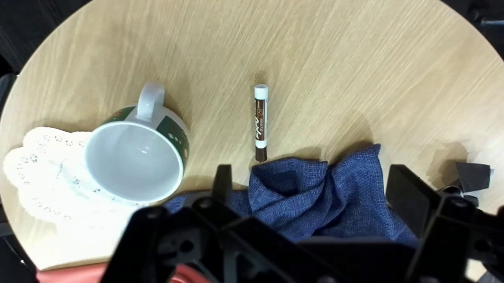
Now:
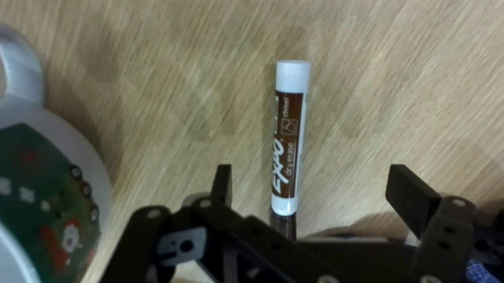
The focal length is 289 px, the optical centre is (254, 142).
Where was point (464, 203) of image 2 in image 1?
on the gripper
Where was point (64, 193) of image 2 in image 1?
[182, 138]
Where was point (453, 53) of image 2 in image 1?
[329, 79]
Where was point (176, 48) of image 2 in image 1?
[214, 80]
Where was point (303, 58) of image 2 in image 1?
[266, 83]
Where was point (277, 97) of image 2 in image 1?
[255, 100]
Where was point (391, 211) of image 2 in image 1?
[311, 146]
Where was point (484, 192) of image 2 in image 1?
[353, 137]
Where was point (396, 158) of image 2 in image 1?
[310, 123]
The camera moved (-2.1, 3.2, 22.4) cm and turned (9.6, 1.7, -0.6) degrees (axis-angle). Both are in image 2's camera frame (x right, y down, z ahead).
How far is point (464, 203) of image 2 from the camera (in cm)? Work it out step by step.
Match in image 1: it moves with the camera, so can't triangulate
Estimated depth ≈ 11.4 cm
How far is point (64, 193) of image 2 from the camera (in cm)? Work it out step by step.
Match in image 1: (182, 138)
Lens distortion: small
Without the rotation = (182, 138) rotated by (-9.6, -1.7, 0.6) degrees = (172, 186)
Disparity in x = 172 - 64 = 108 px
Pixels from centre = 172 - 254 = -82 px
Depth = (focal length × move right - pixels from centre × move ahead) / disparity = (289 × (-2.1) - (-82) × 22.4) / 108 = (-606.9 - (-1836.8)) / 108 = 1229.9 / 108 = 11.4 cm
